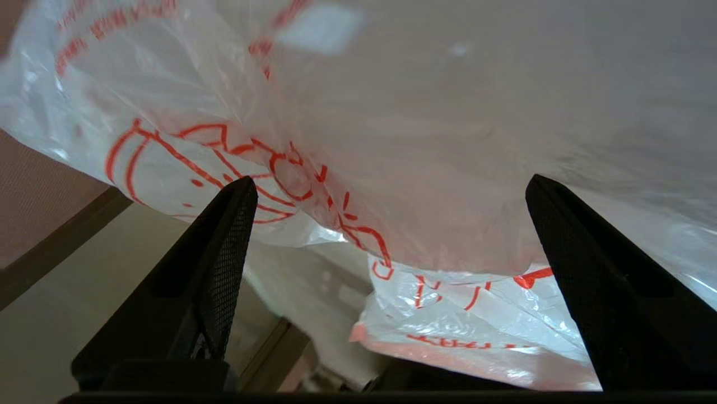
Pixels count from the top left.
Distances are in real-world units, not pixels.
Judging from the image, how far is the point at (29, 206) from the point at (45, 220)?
1.6cm.
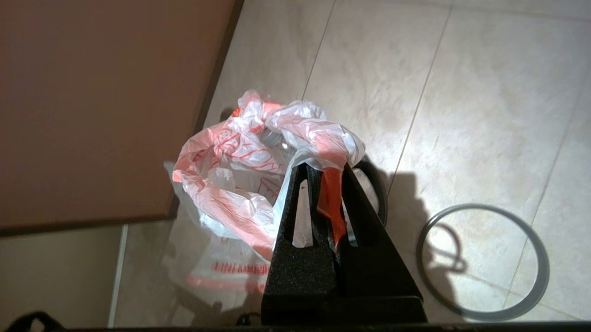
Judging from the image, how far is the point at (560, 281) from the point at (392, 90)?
54.9cm.
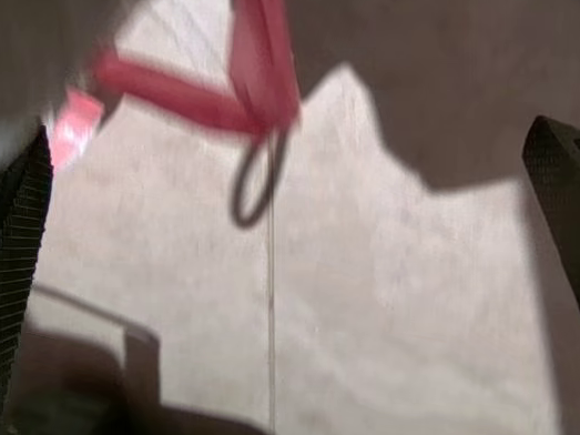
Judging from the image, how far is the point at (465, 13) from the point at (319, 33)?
6.1cm.
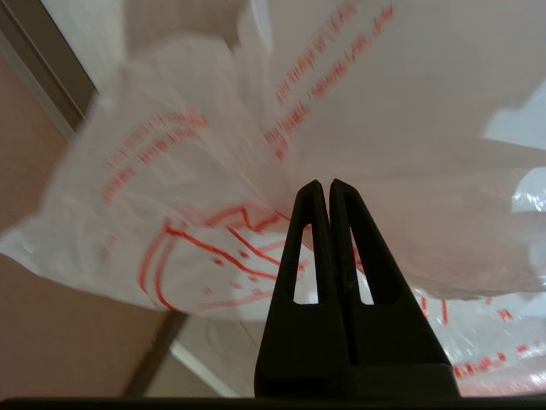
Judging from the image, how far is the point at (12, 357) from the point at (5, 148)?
13.7cm.
